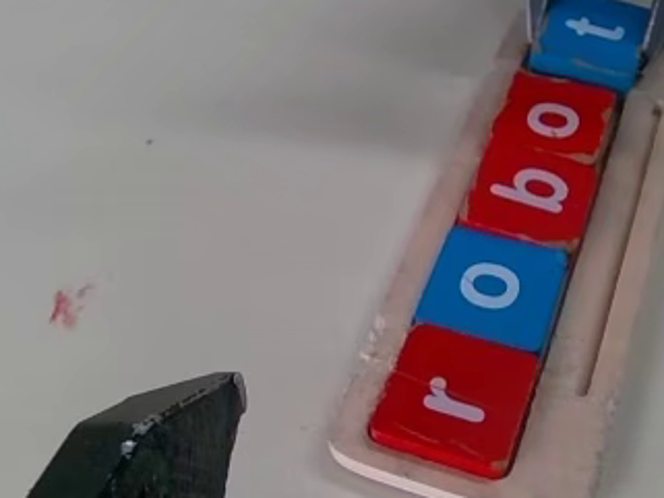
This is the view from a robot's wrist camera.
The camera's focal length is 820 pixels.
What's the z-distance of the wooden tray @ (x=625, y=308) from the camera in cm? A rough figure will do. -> around 19 cm
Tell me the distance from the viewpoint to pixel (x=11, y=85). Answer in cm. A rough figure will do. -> around 26 cm
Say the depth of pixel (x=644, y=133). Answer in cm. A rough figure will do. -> around 23 cm
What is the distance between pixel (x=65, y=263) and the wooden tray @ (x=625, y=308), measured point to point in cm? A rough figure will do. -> around 14 cm
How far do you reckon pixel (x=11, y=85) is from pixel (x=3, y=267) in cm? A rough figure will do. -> around 7 cm
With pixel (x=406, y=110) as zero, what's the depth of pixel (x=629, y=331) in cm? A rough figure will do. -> around -5 cm
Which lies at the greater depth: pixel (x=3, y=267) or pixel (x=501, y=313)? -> pixel (x=3, y=267)
